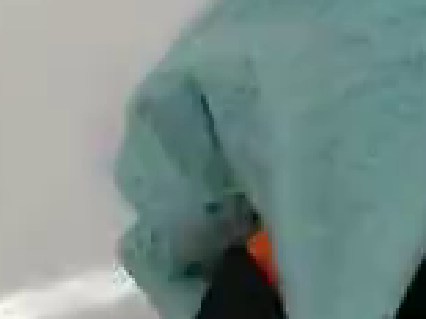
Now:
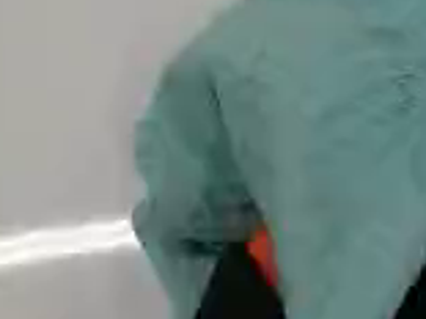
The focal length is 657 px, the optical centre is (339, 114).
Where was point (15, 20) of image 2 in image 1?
out of view
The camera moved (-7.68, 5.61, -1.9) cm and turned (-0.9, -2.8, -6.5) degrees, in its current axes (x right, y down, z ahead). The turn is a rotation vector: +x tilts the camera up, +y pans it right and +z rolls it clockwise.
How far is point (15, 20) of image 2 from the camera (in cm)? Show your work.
Match in image 1: out of view, so can't triangulate
Depth by eye ≈ 25.2 cm
